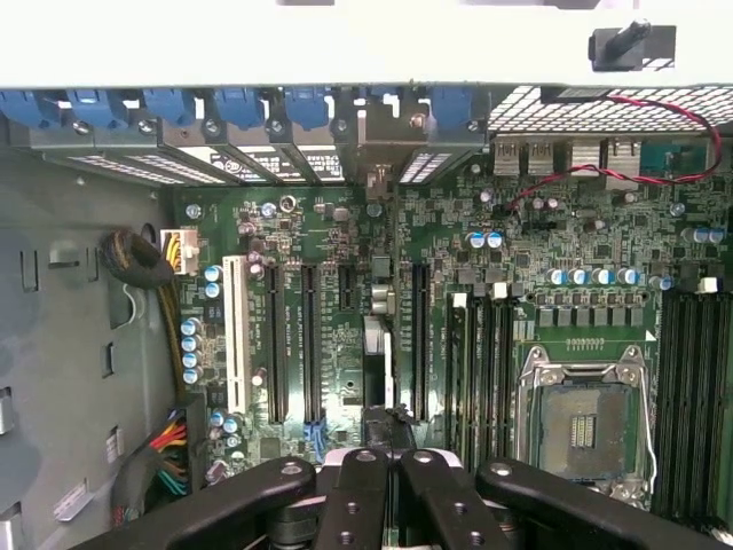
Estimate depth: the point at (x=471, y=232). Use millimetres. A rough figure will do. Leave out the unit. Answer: 252
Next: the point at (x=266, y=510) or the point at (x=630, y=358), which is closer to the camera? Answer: point at (x=266, y=510)
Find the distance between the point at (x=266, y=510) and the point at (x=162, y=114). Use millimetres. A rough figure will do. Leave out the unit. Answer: 110
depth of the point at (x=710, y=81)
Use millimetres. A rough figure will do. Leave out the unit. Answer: 102
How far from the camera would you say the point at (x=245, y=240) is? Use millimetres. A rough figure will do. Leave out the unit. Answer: 252
